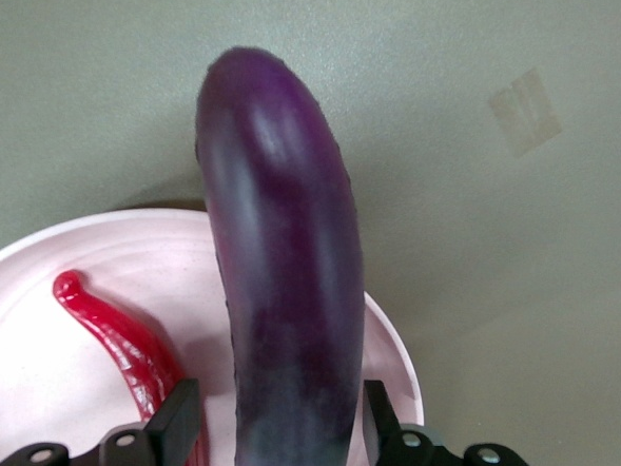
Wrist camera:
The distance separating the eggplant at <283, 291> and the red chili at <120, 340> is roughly 9.6 cm.
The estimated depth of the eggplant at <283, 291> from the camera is 9.7 cm.
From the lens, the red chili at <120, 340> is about 15.9 cm away.
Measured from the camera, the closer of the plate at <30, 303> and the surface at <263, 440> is the surface at <263, 440>.
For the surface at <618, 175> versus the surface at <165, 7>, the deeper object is the surface at <618, 175>.
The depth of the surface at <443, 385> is 19.4 cm.
